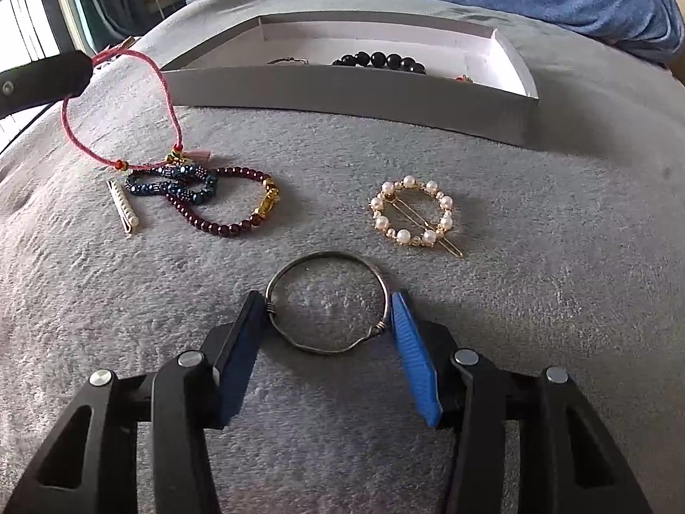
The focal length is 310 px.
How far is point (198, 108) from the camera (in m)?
0.240
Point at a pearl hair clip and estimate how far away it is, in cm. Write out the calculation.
Location: (432, 234)
Endpoints: (369, 203), (452, 220)
Apparent size = sqrt((452 - 369)^2 + (220 - 203)^2) = 85 px
True size ≈ 3.9 cm
Distance from the camera = focal length * true size / apparent size = 310 * 3.9 / 85 = 14.2 cm
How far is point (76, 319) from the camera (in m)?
0.117
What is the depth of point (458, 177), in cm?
15.8
